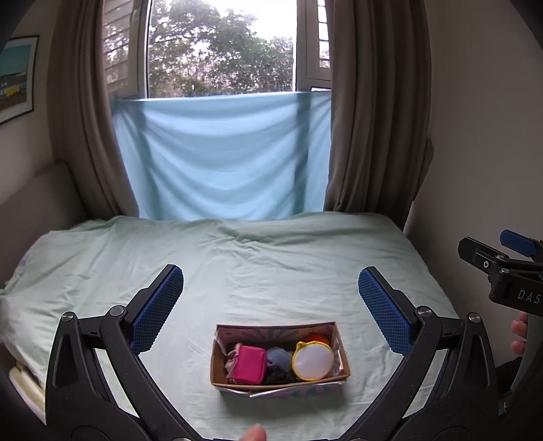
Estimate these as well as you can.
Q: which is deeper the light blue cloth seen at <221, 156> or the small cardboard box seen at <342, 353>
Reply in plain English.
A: Of the light blue cloth seen at <221, 156> and the small cardboard box seen at <342, 353>, the more remote from the camera is the light blue cloth.
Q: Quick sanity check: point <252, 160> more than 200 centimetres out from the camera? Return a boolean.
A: False
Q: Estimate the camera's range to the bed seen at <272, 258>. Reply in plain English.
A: The bed seen at <272, 258> appears at a camera distance of 87 centimetres.
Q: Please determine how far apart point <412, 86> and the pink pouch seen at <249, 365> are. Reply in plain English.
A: The straight-line distance between point <412, 86> and the pink pouch seen at <249, 365> is 122 centimetres.
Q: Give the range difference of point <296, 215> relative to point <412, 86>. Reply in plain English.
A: From the viewpoint, point <296, 215> is farther than point <412, 86> by approximately 49 centimetres.
